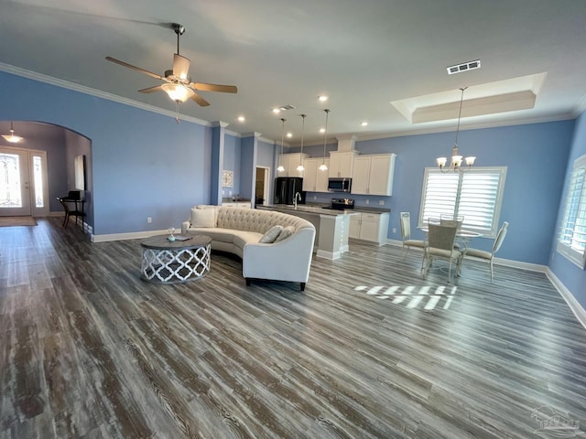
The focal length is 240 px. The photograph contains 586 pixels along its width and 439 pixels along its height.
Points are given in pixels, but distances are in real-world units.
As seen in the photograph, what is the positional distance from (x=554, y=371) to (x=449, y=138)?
5.30 m

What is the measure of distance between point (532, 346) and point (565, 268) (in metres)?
2.47

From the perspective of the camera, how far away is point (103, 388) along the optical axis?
1.69 meters

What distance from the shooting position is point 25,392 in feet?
5.30

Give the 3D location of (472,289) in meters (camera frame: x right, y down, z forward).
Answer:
(2.85, 1.12, 3.89)

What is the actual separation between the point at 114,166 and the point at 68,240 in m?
1.91

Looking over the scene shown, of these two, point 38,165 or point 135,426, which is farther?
point 38,165

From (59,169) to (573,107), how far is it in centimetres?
1368

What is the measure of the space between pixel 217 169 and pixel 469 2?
6.15m

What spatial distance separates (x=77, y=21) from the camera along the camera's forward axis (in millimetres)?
2730

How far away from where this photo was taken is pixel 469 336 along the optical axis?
2.58m

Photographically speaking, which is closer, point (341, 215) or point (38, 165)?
point (341, 215)

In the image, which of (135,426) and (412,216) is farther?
(412,216)

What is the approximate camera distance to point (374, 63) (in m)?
3.21

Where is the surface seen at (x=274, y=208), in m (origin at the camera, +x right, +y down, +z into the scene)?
(-0.47, -0.28, 6.08)

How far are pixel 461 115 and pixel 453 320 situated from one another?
4.40 meters

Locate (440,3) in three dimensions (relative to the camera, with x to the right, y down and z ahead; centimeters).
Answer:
(130, -190, 214)

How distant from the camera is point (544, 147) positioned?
16.0 feet

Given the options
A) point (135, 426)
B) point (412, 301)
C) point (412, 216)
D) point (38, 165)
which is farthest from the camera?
point (38, 165)

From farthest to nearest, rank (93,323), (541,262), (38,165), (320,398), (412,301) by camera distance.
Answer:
(38,165) > (541,262) > (412,301) > (93,323) > (320,398)

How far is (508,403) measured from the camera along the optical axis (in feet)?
5.71

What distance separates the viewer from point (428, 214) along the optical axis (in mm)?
6305

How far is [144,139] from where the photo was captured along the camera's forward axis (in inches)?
226
